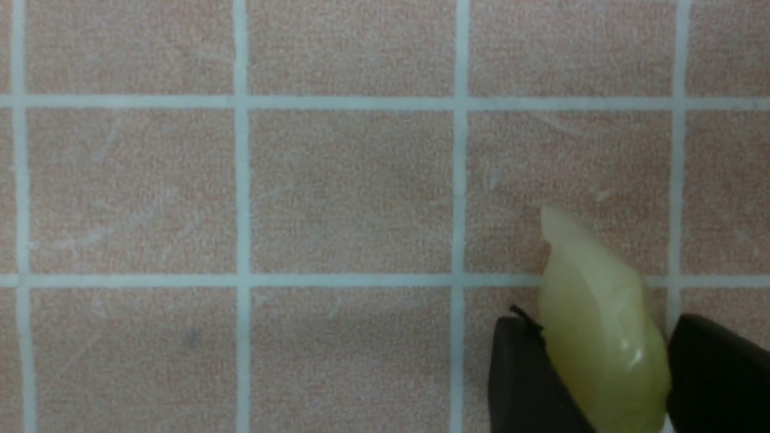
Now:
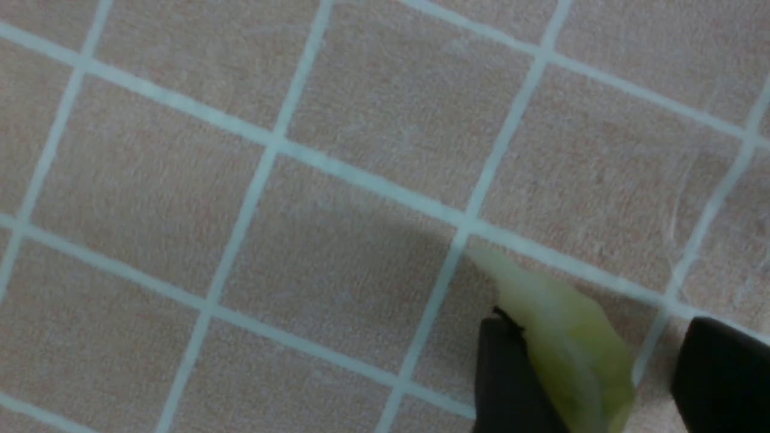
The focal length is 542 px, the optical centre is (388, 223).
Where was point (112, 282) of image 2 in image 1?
out of view
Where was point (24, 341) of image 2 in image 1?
out of view
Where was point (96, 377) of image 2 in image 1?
out of view
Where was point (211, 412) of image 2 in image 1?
out of view
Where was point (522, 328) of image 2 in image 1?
on the gripper
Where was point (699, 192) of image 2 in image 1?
out of view
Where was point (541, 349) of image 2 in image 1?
moved
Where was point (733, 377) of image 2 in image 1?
on the gripper
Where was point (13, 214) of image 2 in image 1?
out of view
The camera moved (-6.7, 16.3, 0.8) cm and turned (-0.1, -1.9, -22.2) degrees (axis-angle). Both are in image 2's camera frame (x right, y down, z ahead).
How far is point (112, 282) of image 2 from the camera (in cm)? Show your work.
In image 1: out of view, so can't triangulate
Depth by eye: about 13.0 cm
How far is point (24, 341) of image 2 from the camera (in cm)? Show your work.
In image 1: out of view, so can't triangulate
Depth by eye: about 13.2 cm
